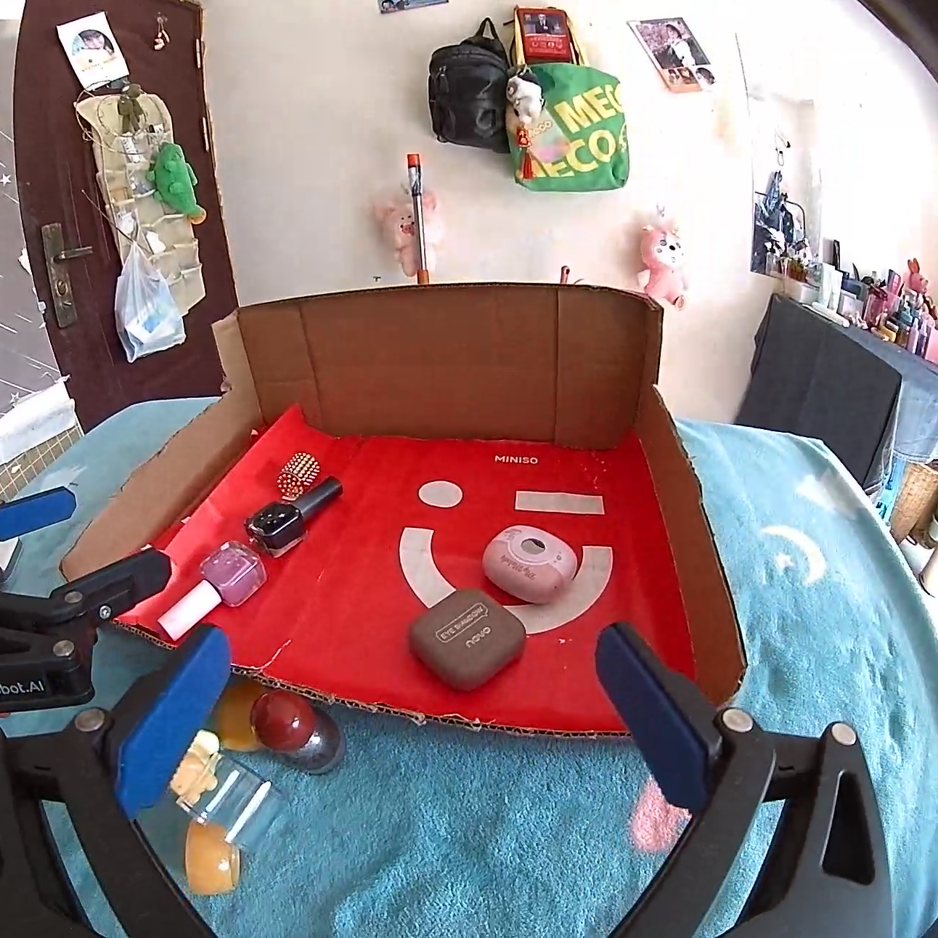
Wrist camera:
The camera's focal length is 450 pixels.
If you counted objects on each side of the photo's vertical midline, which side's count, right or left, would include the dark red ball lid @ (x=283, y=719)? Answer: left
Would the centre of the photo get closer to the dark red ball lid @ (x=283, y=719) if the dark red ball lid @ (x=283, y=719) were nudged slightly rightward? Answer: yes
